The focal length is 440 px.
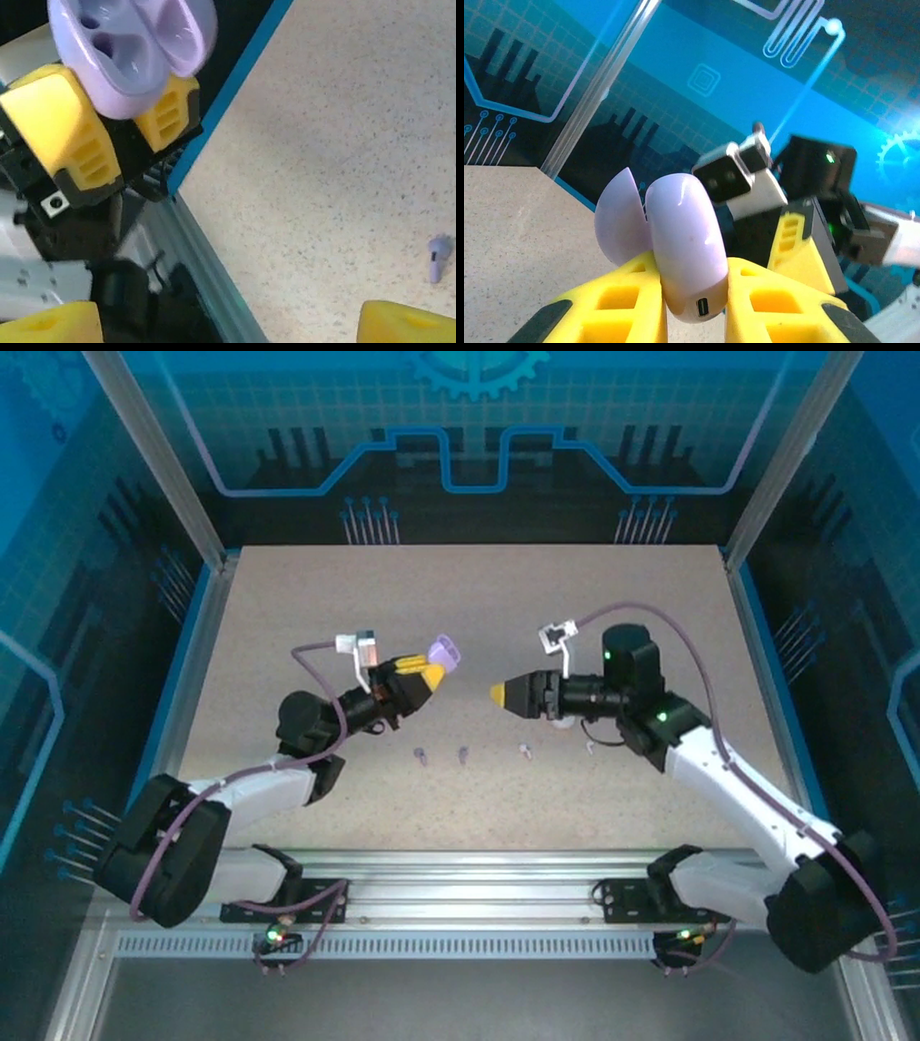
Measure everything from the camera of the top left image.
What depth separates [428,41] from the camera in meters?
0.425

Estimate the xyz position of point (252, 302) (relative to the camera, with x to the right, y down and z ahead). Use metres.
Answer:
(0.027, 0.143, 0.479)

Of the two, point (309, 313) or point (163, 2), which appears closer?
point (163, 2)

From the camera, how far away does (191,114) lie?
0.600 feet

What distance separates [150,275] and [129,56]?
1.917ft

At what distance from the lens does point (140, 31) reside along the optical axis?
12.9cm

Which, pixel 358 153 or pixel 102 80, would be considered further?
pixel 358 153

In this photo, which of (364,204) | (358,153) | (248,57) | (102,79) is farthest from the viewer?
(248,57)

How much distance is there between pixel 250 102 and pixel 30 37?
18.55 inches

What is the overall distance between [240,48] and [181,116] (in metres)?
0.623

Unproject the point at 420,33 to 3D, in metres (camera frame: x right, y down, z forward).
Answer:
(0.195, -0.140, 0.437)

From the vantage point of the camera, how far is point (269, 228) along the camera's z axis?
0.506 metres

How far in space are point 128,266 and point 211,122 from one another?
33.5 centimetres

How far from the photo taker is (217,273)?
0.552 metres

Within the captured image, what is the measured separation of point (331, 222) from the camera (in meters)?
0.436

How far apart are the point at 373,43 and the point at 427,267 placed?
0.267 meters

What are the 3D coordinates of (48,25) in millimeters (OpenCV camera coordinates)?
(-87, -70, 207)

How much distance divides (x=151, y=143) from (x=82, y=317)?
0.102 meters

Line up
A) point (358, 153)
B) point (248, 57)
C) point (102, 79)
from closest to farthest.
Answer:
point (102, 79) → point (358, 153) → point (248, 57)

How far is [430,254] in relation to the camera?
0.340m

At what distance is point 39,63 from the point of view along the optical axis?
0.213 m

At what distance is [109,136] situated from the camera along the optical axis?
0.156m

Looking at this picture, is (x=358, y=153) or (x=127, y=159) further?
(x=358, y=153)
